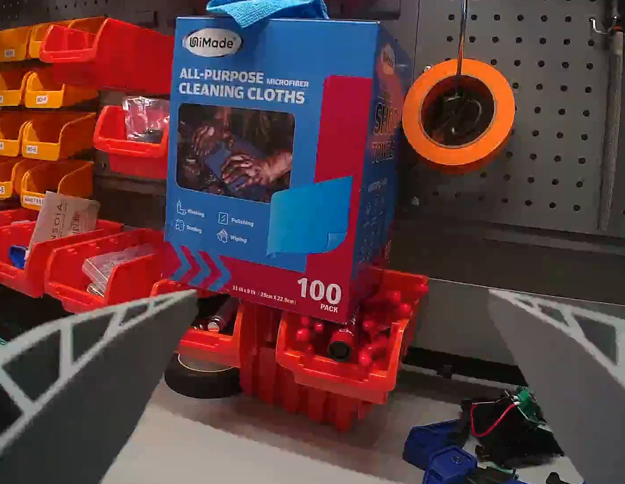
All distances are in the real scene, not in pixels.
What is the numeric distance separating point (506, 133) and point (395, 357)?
23.6cm

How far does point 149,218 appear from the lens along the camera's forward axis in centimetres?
65.5

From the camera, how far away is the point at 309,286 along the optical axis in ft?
1.169

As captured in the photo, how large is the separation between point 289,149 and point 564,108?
0.305m

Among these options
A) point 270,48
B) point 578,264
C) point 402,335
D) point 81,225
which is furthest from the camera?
point 81,225

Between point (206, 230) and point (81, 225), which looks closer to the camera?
point (206, 230)

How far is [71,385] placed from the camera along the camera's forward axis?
72 millimetres

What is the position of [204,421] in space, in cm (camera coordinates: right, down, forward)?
(-11.3, 18.8, 46.3)

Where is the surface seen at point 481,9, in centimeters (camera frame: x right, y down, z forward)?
(18.6, -25.6, 43.0)

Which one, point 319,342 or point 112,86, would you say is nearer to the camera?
point 319,342

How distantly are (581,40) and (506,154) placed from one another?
5.76 inches

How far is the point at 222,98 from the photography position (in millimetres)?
345

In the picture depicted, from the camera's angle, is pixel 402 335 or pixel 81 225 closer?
pixel 402 335

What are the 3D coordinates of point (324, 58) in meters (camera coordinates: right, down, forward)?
(0.007, -0.136, 0.308)

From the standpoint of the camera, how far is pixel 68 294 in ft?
1.554

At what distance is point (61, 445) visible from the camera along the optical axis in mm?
69

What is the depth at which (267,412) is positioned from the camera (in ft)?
1.598

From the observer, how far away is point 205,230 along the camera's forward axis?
1.245ft

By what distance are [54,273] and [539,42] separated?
0.598 meters

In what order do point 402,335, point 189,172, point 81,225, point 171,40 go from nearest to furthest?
1. point 402,335
2. point 189,172
3. point 171,40
4. point 81,225

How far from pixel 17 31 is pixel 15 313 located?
1.462 feet

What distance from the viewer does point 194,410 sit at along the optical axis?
48.2 cm
